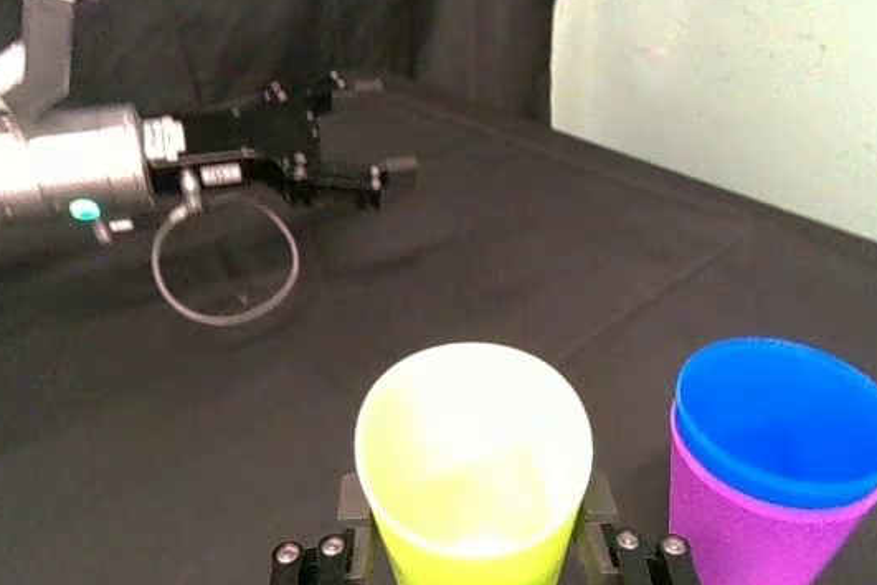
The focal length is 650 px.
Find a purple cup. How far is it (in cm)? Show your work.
Pixel: (749, 546)
Edges: (671, 404), (845, 544)
Size in the image = √((845 − 671)² + (544 − 404)²) = 223 px
Actual size ≈ 6.4 cm
Depth = focal length × actual size ÷ size in the image = 650 × 6.4 ÷ 223 = 18.7 cm
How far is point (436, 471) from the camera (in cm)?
18.7
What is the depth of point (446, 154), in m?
0.61
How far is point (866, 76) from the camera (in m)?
0.64
